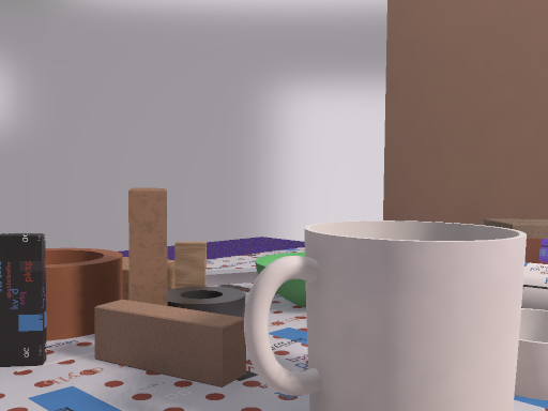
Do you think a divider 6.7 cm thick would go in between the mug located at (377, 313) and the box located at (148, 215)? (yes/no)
Yes.
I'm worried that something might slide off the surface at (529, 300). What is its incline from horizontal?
About 80 degrees.
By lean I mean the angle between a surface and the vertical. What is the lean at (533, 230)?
About 1 degree.
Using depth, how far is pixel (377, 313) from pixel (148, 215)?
About 18.9 cm.
